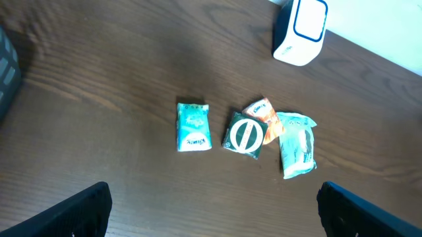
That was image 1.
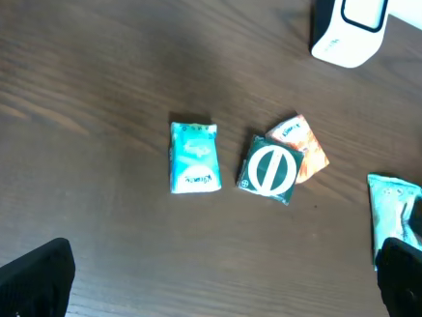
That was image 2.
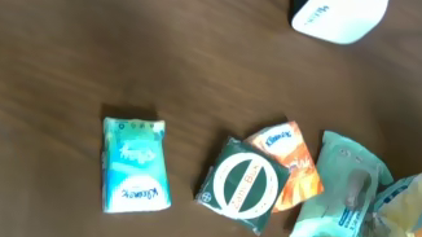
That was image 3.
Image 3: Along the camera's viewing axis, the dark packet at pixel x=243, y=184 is 14in out.
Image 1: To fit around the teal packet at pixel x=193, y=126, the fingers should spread 2in.
